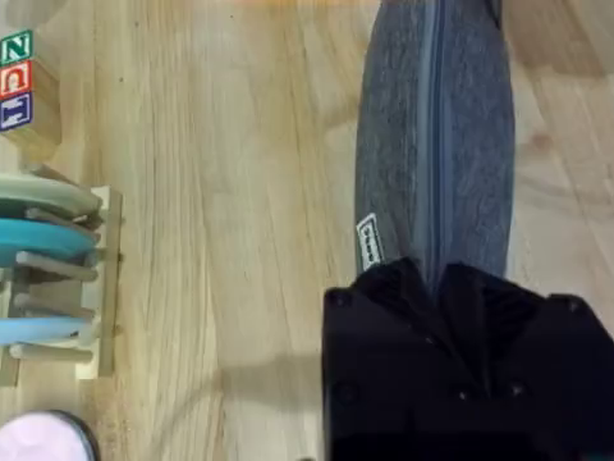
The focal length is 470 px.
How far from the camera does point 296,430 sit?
26.0 centimetres

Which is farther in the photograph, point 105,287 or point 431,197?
point 105,287

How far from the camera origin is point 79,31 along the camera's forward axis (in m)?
0.396

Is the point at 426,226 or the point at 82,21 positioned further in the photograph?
the point at 82,21

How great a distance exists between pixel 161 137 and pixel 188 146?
24 mm

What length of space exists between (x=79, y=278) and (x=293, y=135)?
165 millimetres

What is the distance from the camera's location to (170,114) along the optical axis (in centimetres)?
34.9

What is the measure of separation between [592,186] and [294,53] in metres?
0.218

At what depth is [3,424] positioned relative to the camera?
0.294 meters

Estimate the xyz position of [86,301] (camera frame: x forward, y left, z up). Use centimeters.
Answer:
(29.5, 13.9, -4.5)

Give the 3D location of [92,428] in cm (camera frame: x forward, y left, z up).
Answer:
(28.2, 13.0, -12.0)

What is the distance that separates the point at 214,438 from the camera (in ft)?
0.876

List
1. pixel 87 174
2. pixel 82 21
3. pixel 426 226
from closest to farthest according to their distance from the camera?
pixel 426 226 < pixel 87 174 < pixel 82 21

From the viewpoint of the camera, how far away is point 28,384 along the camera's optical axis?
0.984 feet

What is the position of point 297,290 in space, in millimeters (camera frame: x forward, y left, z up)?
(286, 6, -37)

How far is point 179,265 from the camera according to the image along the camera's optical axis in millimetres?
307

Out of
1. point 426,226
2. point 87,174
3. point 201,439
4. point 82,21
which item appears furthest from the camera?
point 82,21

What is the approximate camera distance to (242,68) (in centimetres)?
35.0

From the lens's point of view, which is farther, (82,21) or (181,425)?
(82,21)

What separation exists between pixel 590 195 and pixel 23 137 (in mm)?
382

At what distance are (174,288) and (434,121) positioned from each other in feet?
0.626

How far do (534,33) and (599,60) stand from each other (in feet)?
0.146

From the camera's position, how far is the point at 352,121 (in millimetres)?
317
